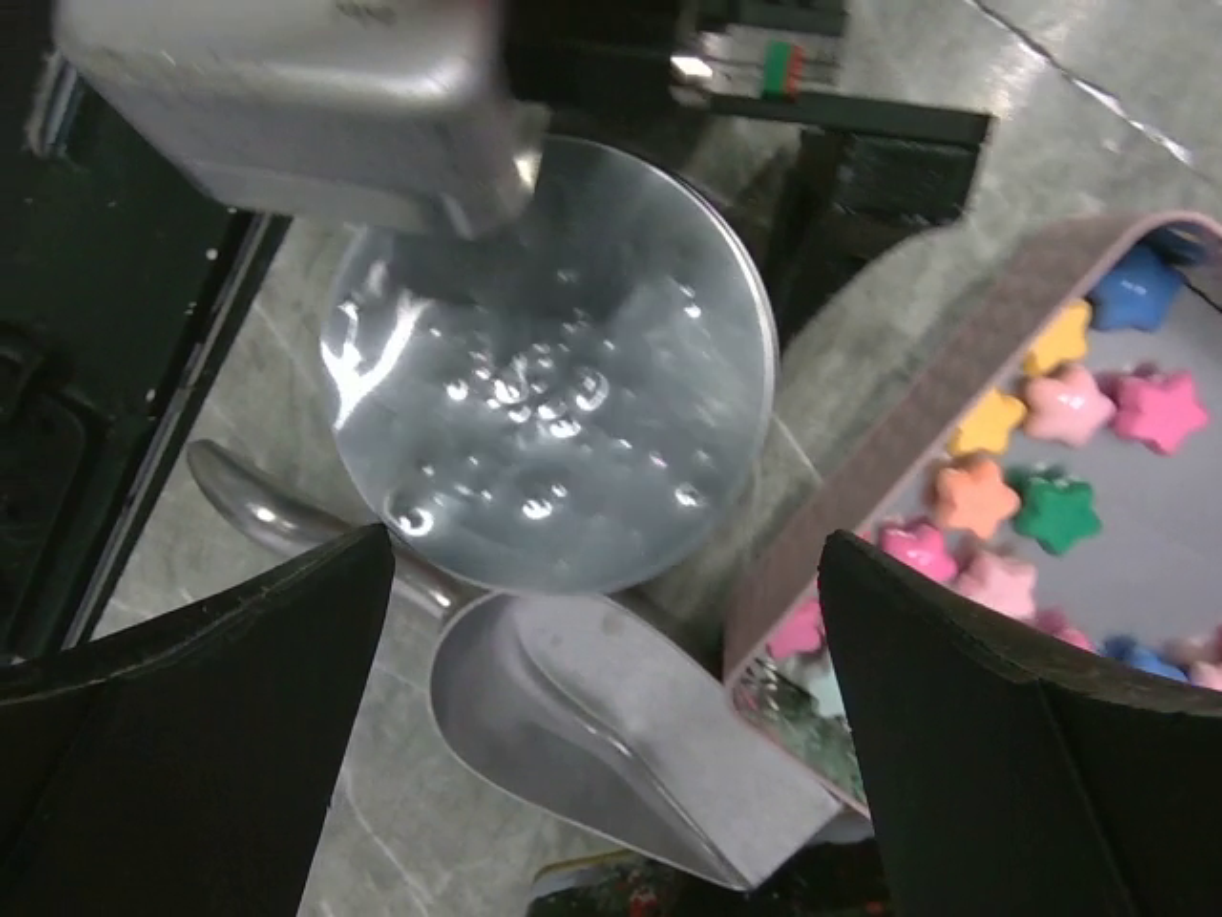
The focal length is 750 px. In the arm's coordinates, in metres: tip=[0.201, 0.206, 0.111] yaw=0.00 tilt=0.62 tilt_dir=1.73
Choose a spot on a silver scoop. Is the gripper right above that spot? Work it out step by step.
Silver scoop: pixel (611, 736)
Going straight down, the gripper lands at: (598, 548)
Error right in the picture: about -0.013 m
Error up in the picture: about -0.117 m
Picture right, in the arm's axes = (cos(yaw), sin(yaw)) = (cos(0.00), sin(0.00)) = (1.000, 0.000)
Picture up, in the arm's axes = (-sin(yaw), cos(yaw)) = (0.000, 1.000)
Move = error right * picture right + error up * picture up = -0.013 * (1.000, 0.000) + (-0.117) * (0.000, 1.000) = (-0.013, -0.117) m
Target = tip + move = (0.201, 0.206) + (-0.013, -0.117) = (0.188, 0.089) m
Length of the move = sqrt((-0.013)^2 + (-0.117)^2) = 0.118 m
Lined up (within 0.02 m)? 0.118 >= 0.02, so no
